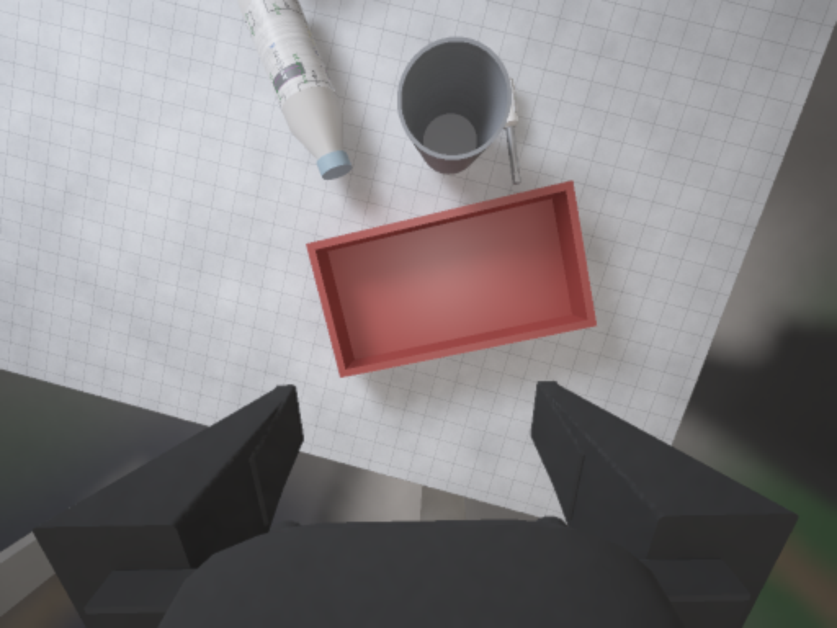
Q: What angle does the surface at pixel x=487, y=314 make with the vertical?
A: 90°.
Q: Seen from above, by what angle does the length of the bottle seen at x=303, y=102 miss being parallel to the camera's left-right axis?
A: 68°.
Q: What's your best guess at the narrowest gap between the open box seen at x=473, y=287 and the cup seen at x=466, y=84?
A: 32 mm.
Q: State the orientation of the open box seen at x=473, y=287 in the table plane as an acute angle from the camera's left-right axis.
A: 13°.
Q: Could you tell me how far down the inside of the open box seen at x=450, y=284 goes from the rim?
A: 37 mm.
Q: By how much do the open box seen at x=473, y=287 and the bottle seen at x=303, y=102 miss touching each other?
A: 57 mm.
